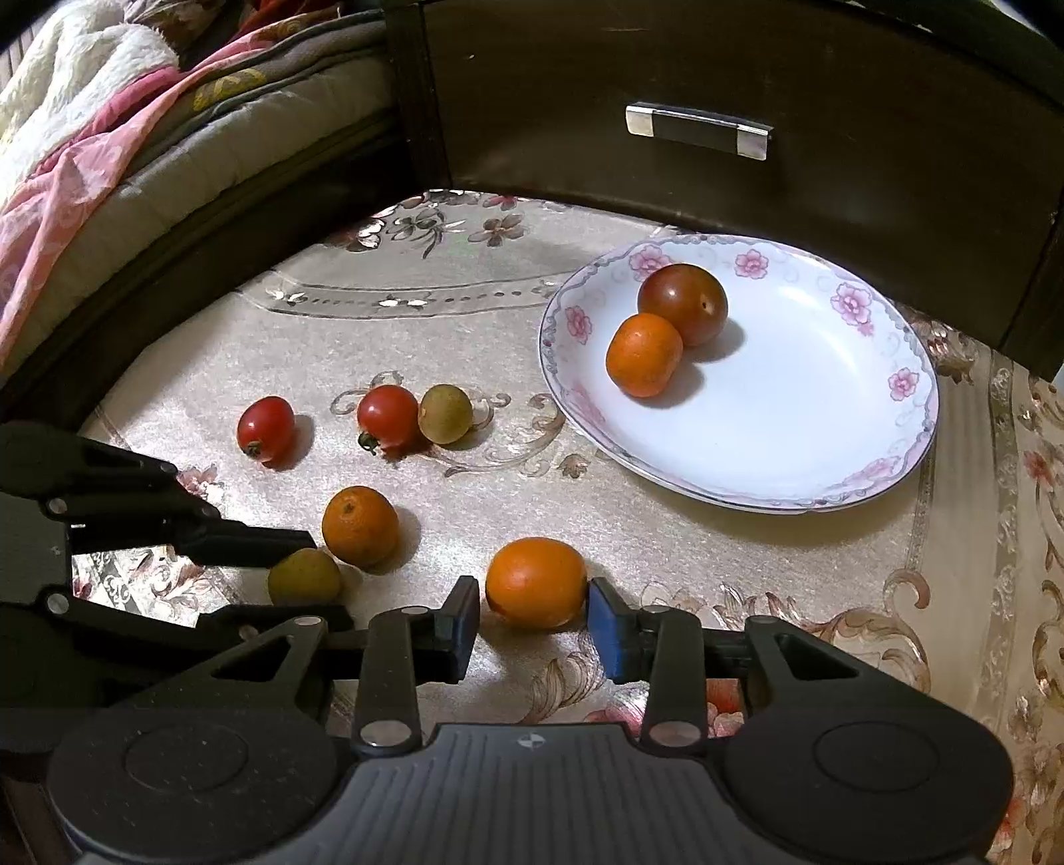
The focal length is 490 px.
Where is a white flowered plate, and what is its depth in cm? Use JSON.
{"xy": [810, 406], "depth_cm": 19.4}
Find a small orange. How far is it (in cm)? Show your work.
Pixel: (644, 352)
Endpoints: (613, 338), (673, 371)
Size in the image = sqrt((673 - 613)**2 + (371 - 338)**2) = 68 px
Actual size ~ 2.8 cm
Depth = focal length * actual size / size in the image = 490 * 2.8 / 68 = 20.2 cm
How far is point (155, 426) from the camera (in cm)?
24.9
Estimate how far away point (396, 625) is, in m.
0.088
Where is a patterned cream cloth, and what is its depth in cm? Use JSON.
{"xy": [936, 581], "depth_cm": 14.2}
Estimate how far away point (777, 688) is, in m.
0.062
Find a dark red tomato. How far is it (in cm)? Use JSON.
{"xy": [267, 424], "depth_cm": 21.1}
